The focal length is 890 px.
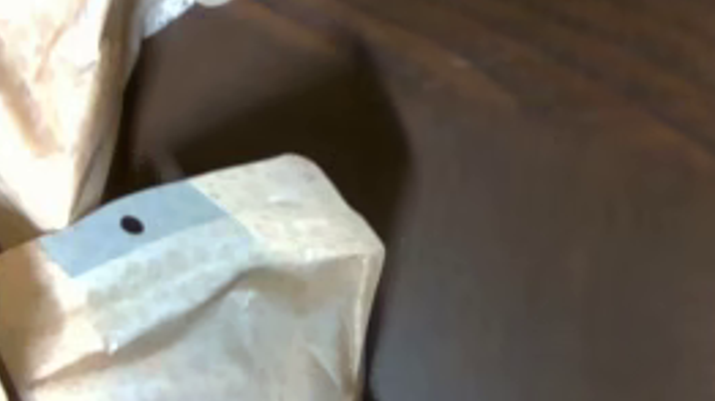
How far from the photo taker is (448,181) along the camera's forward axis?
0.31m

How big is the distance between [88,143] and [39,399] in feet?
0.33

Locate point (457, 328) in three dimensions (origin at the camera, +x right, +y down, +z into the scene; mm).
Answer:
(35, 45, 312)

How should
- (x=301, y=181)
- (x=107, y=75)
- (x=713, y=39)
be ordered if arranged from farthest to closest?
(x=713, y=39), (x=107, y=75), (x=301, y=181)

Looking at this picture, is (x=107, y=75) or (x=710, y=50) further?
(x=710, y=50)

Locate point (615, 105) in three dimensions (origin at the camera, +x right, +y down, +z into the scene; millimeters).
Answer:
(89, -33, 309)

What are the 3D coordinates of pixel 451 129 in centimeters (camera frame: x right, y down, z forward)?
(3.3, -2.4, 31.1)

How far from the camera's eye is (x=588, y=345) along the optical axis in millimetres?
310

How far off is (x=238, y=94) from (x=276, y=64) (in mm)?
17

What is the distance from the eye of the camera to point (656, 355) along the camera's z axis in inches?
12.17

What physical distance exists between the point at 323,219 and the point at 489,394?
0.331 feet

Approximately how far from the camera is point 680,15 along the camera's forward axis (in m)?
0.31

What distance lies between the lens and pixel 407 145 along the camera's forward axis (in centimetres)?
31.2

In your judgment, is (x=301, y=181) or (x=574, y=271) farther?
(x=574, y=271)

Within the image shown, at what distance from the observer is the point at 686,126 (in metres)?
0.31

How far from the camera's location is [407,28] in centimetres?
31.2

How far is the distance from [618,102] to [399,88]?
0.07m

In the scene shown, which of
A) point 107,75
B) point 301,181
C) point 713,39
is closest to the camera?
point 301,181

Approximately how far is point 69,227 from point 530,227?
6.14 inches

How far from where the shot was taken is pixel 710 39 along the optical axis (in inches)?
12.10

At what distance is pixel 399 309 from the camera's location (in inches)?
12.31

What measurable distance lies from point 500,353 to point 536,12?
0.390 feet

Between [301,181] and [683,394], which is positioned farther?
[683,394]
